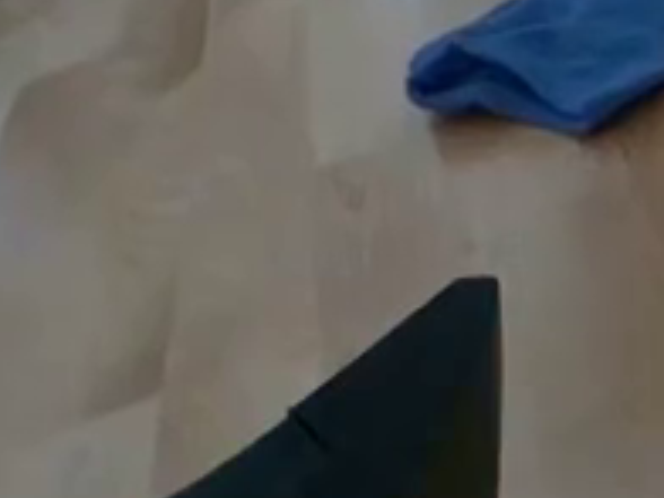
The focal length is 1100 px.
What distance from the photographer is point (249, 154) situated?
0.37m

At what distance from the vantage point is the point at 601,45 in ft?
1.04

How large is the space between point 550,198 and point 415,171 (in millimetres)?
49

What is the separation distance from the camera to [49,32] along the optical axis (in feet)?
1.73

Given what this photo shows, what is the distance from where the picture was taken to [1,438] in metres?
0.32

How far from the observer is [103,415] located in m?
0.30

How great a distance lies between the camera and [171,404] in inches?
11.64

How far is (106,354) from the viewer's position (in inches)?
12.76

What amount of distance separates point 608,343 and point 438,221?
0.07m

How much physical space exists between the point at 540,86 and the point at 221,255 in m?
0.10

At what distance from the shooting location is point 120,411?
0.993 ft

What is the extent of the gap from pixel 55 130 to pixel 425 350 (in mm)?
377

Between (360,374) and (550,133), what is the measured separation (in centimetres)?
23.3

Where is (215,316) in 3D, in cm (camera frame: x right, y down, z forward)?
(-3.0, 1.8, 31.4)

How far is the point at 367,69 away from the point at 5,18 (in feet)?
0.84

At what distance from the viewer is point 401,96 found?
1.160 ft

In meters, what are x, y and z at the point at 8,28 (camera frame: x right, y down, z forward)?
(-0.150, -0.106, 0.550)

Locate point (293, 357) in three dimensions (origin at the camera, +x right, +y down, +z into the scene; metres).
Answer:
(-0.008, 0.027, 0.287)
